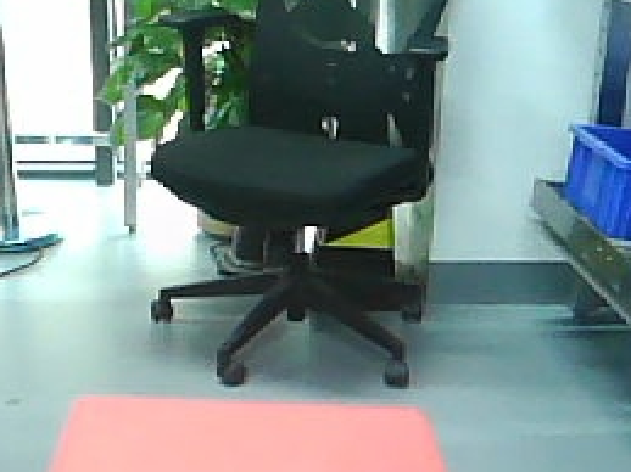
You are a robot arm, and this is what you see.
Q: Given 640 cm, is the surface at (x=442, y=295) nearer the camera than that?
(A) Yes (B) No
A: A
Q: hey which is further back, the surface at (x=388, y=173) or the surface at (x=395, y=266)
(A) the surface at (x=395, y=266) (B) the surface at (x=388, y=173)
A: A
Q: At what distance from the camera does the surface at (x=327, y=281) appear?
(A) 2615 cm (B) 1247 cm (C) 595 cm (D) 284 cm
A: D
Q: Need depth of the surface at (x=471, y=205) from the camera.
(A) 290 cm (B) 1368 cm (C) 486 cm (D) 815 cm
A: A
